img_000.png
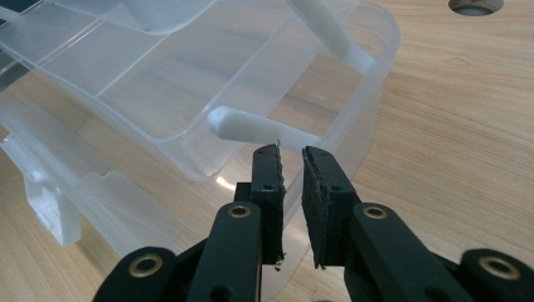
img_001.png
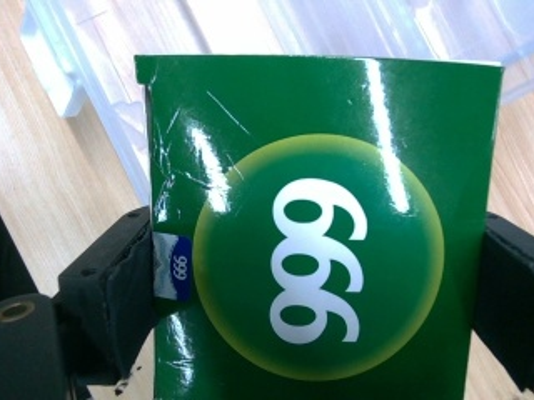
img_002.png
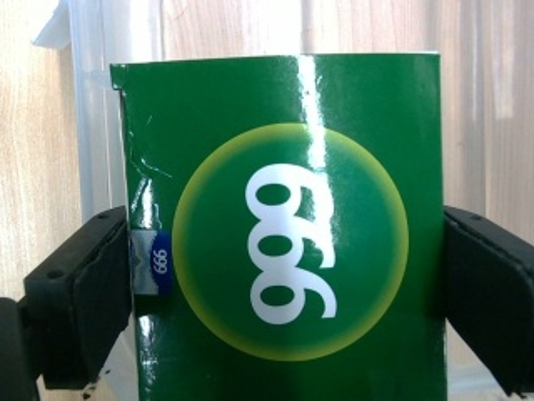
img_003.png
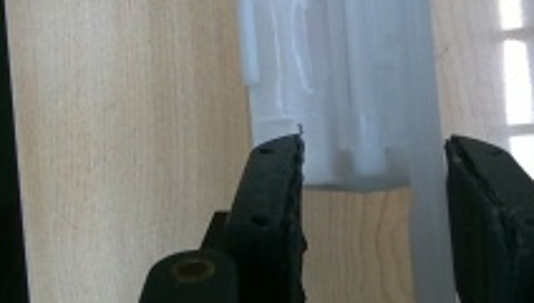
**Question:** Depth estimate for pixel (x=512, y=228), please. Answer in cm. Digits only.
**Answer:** 7.0

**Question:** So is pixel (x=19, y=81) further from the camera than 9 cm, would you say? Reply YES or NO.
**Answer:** YES

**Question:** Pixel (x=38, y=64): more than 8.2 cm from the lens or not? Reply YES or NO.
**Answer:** YES

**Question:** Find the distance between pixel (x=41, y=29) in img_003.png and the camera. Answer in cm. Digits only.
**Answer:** 19.5

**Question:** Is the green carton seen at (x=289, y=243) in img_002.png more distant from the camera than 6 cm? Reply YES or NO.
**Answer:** YES

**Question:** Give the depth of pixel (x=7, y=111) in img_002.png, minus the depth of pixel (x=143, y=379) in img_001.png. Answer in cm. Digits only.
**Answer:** -10.6

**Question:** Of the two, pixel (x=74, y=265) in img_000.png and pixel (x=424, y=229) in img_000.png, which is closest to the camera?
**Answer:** pixel (x=424, y=229) in img_000.png

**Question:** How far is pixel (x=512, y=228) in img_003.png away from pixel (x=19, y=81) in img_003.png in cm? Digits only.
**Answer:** 17.5

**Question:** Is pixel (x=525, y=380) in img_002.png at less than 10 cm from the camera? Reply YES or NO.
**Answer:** YES

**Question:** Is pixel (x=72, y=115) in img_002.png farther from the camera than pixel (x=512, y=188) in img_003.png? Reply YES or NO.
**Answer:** YES

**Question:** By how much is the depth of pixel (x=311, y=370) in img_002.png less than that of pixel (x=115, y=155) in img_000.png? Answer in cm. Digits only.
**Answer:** 20.6

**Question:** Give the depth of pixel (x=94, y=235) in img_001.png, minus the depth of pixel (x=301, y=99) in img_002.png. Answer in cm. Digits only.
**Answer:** 22.4

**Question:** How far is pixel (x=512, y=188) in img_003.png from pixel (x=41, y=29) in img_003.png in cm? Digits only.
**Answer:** 16.9

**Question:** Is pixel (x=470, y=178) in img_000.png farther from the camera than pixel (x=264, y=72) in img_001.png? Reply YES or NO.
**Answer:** YES

